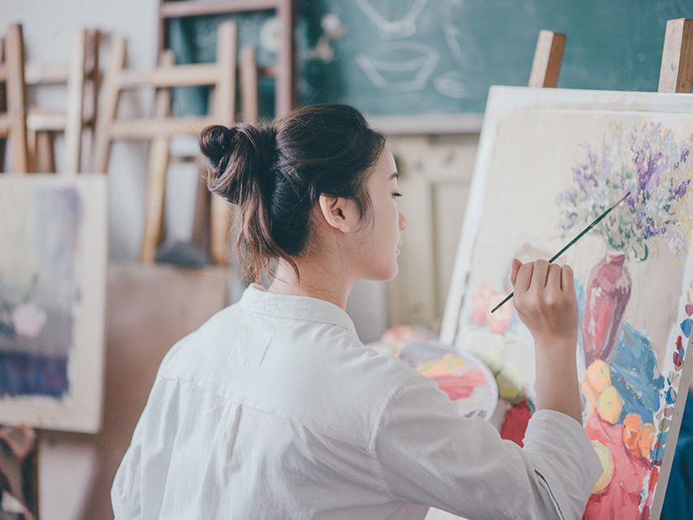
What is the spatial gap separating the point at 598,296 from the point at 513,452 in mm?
414

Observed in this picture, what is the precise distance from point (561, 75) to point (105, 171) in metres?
1.56

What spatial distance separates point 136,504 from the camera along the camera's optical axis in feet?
3.23

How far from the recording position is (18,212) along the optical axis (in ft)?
6.32

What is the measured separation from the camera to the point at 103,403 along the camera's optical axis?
188 centimetres

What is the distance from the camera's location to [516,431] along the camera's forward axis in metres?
1.10

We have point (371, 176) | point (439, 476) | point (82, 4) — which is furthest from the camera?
point (82, 4)

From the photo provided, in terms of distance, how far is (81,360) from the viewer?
1.84m

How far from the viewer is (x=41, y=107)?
2.26 meters

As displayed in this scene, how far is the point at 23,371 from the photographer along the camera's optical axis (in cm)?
190

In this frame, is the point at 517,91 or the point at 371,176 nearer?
the point at 371,176

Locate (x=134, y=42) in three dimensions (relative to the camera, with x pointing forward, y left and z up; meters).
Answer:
(2.16, 0.80, 0.82)

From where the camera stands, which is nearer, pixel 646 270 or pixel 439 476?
pixel 439 476

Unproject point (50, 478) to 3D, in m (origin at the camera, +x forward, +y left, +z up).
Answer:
(2.03, 1.05, -0.77)

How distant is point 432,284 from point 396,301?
0.15 metres

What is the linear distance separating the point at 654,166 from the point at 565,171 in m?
0.21

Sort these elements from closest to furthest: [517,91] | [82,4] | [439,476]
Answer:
[439,476] → [517,91] → [82,4]

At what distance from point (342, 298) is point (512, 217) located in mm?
513

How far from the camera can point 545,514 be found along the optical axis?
701 mm

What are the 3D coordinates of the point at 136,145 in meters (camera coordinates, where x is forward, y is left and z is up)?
(2.19, 0.80, 0.44)

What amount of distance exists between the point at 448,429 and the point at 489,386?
443 mm

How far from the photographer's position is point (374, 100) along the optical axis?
2.03 m

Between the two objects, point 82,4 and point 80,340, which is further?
point 82,4
